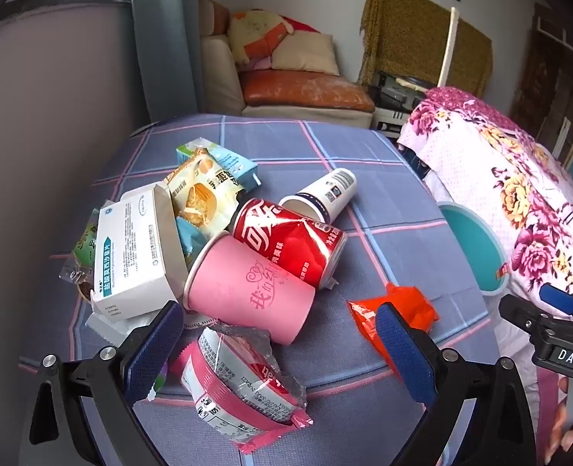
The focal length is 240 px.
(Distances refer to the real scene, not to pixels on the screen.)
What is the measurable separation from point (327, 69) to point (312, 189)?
131.8 centimetres

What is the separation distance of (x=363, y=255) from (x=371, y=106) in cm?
103.1

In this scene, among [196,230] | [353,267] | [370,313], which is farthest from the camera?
[353,267]

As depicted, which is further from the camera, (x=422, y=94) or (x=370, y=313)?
(x=422, y=94)

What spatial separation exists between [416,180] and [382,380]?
1.103 feet

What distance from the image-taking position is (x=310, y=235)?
19.3cm

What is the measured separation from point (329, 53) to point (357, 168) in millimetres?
1280

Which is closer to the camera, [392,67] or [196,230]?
[196,230]

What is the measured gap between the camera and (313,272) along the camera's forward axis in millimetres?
191

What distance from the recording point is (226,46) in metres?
0.72

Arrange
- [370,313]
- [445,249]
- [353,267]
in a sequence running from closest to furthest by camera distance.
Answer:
[370,313] < [353,267] < [445,249]

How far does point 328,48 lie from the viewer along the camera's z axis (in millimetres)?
1144

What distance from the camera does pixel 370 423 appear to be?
0.14 meters

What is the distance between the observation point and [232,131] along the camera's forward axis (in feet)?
1.39

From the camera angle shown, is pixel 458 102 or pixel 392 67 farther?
pixel 392 67

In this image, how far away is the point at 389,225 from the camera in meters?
0.29

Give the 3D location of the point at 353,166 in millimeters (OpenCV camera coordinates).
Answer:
(111, -109, 372)

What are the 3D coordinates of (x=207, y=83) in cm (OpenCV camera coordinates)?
(-31.7, -61.7, 80.4)

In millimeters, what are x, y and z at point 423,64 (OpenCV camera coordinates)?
(1013, -1240, 1206)

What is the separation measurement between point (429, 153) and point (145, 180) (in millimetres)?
739

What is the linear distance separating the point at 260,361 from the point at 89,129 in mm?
626

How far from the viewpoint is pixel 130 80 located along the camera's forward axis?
53.2 cm

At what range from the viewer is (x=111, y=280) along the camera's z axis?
13.0 cm
